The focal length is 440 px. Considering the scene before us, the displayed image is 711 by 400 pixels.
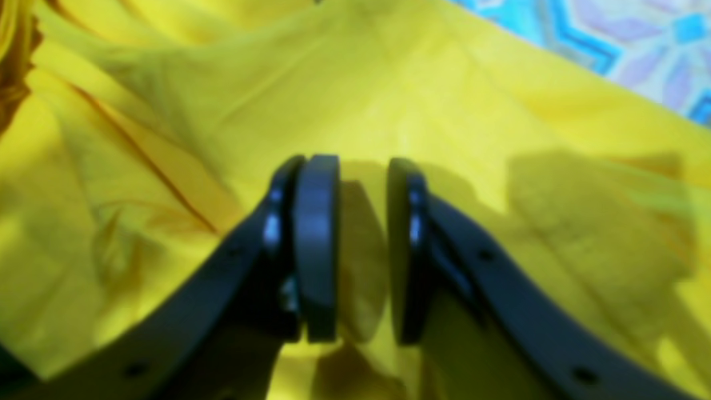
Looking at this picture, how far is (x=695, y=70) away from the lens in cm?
13.8

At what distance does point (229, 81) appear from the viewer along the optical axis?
132mm

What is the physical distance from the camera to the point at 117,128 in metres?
0.16

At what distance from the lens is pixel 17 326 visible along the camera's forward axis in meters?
0.16

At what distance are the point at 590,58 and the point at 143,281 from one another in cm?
15.9

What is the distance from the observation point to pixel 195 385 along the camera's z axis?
6.1 centimetres

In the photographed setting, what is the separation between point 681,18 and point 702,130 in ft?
0.13

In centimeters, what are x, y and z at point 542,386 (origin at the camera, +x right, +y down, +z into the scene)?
(2.4, 2.4, 5.5)

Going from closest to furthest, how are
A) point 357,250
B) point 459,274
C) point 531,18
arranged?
point 459,274
point 357,250
point 531,18

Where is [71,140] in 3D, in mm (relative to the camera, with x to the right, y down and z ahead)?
(-103, -21, 159)

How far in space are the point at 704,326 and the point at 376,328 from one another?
0.268ft

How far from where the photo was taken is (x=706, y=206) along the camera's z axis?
0.372 ft

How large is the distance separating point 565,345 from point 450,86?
0.09 m

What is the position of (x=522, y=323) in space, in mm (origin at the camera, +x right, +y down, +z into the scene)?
(25, 18, 65)

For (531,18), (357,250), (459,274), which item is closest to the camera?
(459,274)

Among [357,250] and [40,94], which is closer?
[357,250]

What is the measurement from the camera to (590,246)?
0.11 m

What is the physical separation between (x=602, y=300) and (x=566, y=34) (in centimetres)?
9.0

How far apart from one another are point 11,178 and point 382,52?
149 millimetres

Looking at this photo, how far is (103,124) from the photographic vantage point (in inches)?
6.30

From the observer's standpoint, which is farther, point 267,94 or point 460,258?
point 267,94

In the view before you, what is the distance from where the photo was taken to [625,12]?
14.3 centimetres
